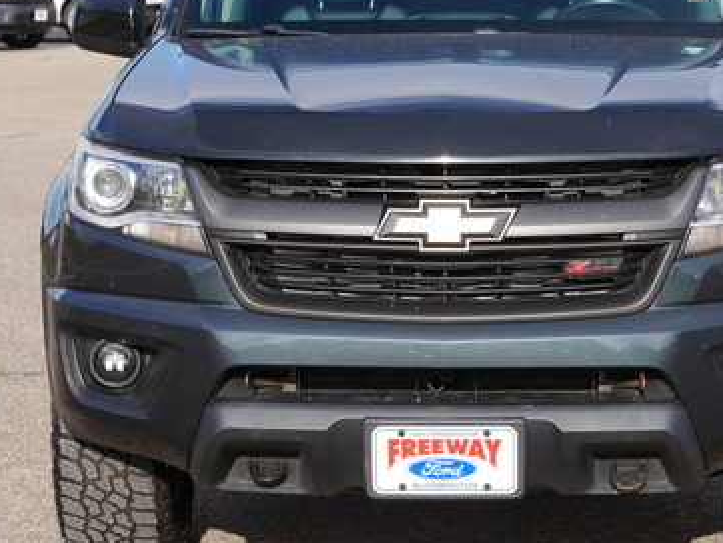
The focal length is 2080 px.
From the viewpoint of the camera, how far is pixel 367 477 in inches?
175

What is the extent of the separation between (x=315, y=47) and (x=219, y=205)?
927mm

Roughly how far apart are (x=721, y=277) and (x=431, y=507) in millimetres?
1584

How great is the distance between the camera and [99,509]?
5.03 m

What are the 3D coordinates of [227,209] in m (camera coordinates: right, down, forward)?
(-0.29, -0.13, 4.48)

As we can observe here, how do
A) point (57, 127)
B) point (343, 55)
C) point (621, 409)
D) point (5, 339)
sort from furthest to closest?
point (57, 127) → point (5, 339) → point (343, 55) → point (621, 409)

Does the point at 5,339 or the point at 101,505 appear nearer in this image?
the point at 101,505

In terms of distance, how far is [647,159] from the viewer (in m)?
4.39

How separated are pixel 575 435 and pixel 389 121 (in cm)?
78

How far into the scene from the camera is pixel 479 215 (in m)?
4.39

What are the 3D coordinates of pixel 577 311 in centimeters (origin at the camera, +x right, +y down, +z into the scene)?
(46, 8, 437)

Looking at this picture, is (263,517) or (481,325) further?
(263,517)

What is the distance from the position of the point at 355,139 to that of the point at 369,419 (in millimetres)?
597

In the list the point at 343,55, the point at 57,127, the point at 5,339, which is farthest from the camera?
the point at 57,127

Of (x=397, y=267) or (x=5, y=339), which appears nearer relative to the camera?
(x=397, y=267)

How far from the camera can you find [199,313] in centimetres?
446

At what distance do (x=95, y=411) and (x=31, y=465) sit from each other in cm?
166

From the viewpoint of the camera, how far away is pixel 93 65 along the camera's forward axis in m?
26.9

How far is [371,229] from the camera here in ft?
14.4

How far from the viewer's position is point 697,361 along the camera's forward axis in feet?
14.3

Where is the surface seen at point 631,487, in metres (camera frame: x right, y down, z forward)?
(0.59, 0.47, 4.51)

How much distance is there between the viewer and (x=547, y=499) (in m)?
5.81

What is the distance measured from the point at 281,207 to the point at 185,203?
0.23 m
